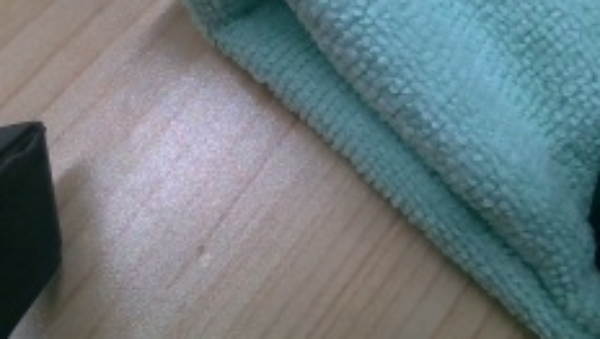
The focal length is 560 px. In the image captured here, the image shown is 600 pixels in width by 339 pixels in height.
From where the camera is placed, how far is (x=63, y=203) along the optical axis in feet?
0.322

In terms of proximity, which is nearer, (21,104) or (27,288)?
(27,288)

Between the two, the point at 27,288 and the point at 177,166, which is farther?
the point at 177,166

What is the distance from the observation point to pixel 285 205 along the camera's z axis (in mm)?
101

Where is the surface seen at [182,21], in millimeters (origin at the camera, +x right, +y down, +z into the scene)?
(-23, -29, 109)

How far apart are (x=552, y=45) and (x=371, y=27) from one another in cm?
3.1

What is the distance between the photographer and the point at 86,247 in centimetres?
9.6

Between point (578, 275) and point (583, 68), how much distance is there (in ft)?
0.110

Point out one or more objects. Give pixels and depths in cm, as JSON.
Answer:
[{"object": "cloth", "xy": [544, 11], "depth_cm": 9.3}]

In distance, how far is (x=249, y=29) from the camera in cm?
9.6

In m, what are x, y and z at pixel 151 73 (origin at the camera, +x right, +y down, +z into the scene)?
(-0.028, -0.018, 0.106)

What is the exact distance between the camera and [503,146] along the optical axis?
86 millimetres

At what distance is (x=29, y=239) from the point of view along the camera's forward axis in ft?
0.257

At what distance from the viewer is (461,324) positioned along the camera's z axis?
9.8 centimetres

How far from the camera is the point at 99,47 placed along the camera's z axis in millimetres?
107

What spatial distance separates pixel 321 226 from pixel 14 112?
0.060 metres

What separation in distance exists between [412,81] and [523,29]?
0.023 m
